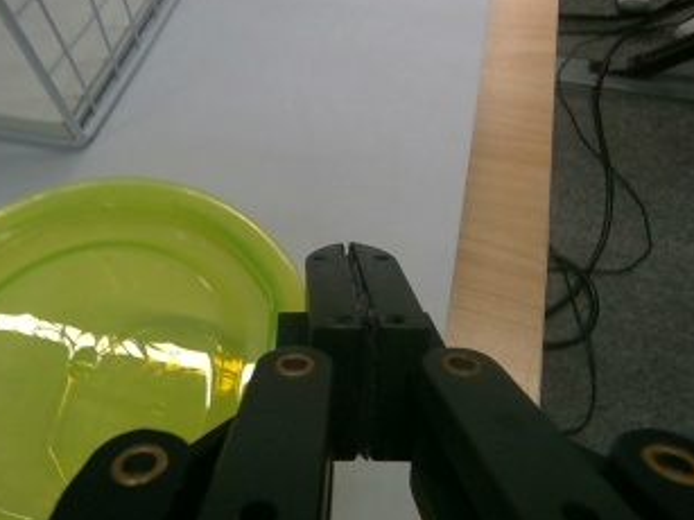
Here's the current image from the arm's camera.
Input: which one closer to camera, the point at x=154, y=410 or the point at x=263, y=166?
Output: the point at x=154, y=410
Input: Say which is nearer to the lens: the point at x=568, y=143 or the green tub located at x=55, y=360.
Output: the green tub located at x=55, y=360
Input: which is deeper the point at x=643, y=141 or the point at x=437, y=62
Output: the point at x=643, y=141
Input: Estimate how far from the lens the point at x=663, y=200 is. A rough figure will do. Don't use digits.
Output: nine hundred eighty-nine millimetres
